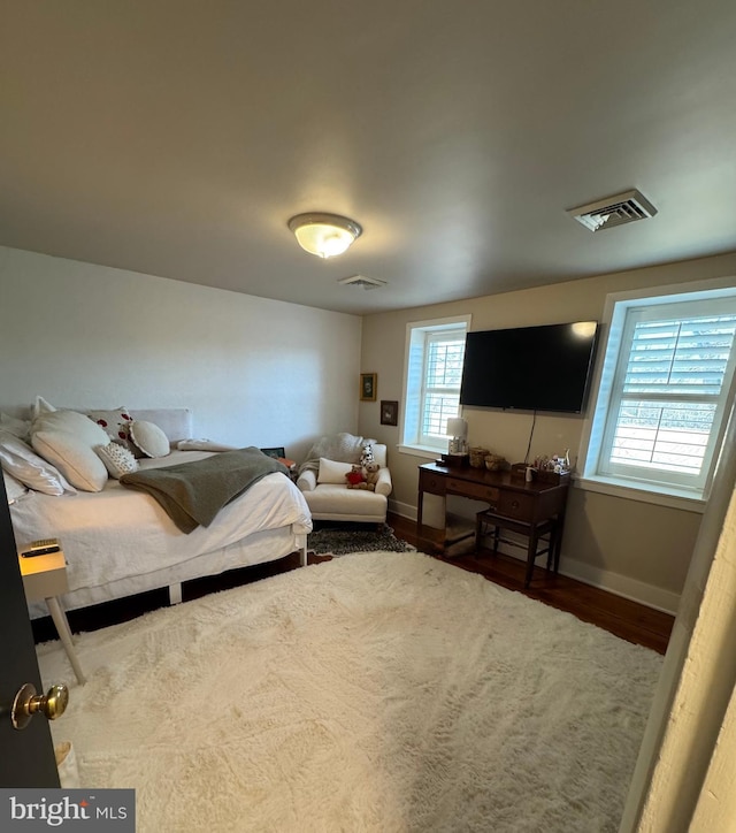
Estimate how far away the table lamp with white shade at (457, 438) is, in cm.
330.9
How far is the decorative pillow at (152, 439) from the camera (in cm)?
277.1
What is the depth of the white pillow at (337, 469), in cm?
361.3
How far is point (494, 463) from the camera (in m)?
3.020
